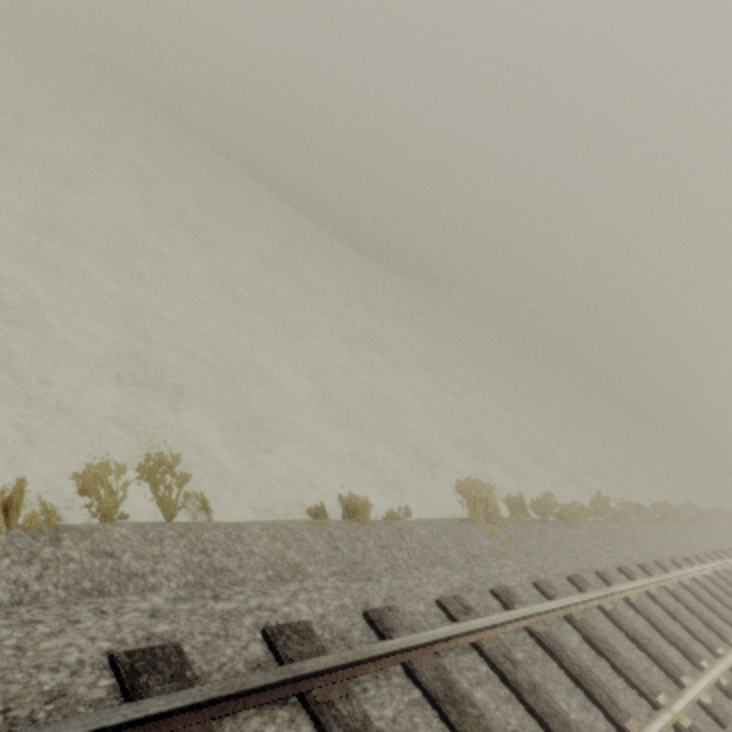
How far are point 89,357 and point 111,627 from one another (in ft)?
21.1

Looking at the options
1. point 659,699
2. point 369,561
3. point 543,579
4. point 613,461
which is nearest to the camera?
point 369,561

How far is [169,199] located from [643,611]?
20.6m

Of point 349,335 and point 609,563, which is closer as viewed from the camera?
point 609,563

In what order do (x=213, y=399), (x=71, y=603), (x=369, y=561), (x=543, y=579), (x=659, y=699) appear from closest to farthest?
(x=71, y=603) → (x=369, y=561) → (x=659, y=699) → (x=543, y=579) → (x=213, y=399)

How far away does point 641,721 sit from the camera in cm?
829

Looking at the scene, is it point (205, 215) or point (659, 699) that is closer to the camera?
point (659, 699)

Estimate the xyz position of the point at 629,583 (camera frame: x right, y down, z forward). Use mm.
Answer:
(4312, 3614, 11998)

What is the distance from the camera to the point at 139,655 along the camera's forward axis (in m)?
4.11

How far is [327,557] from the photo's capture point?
7086 millimetres

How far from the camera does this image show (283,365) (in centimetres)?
1497

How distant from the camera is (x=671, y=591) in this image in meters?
14.1

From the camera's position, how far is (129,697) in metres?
3.83

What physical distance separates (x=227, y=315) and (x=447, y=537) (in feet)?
27.7

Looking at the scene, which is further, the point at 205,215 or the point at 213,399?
the point at 205,215

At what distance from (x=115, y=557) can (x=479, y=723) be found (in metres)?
3.46

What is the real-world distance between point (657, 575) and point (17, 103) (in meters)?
26.0

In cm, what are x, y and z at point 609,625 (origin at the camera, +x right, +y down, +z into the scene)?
(344, 375, 1038)

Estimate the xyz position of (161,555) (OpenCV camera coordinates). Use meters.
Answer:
(-1.76, 1.59, 5.35)
